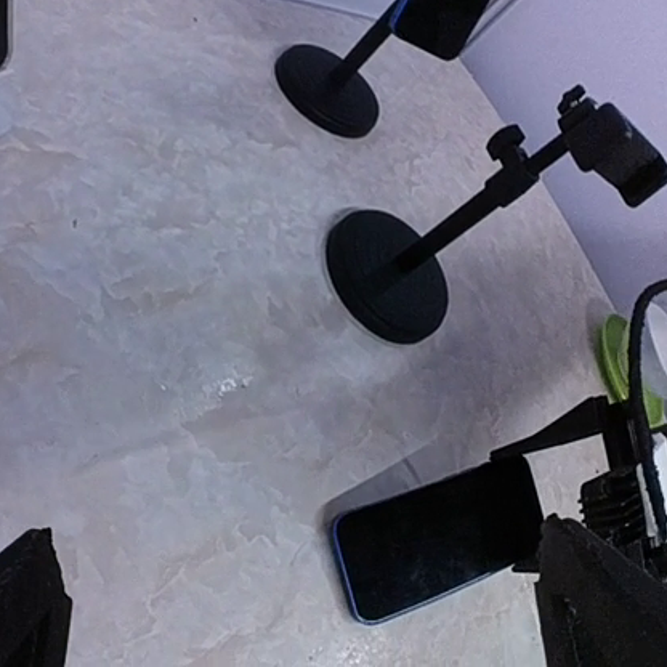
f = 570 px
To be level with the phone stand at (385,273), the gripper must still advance 0.315 m.
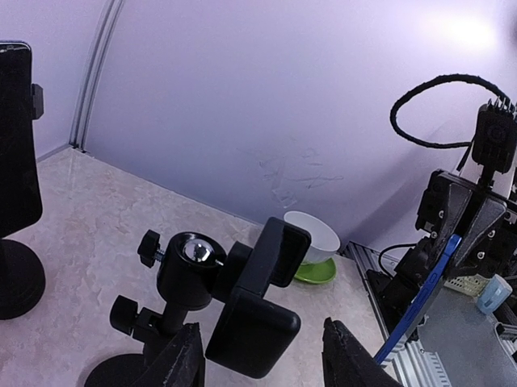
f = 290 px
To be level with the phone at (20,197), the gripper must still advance 0.086 m.
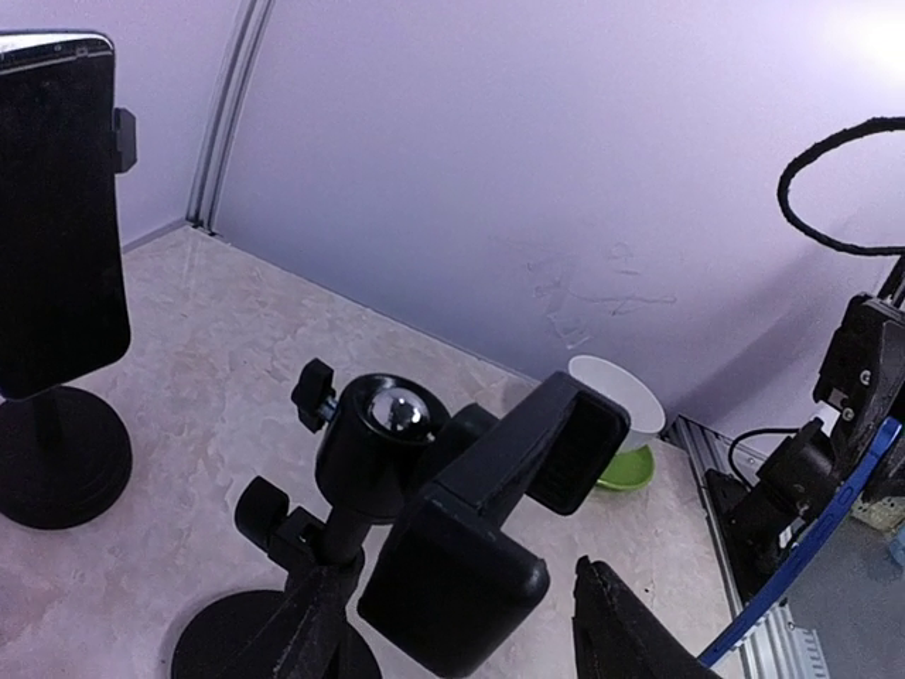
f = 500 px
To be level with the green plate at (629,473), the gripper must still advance 0.306 m.
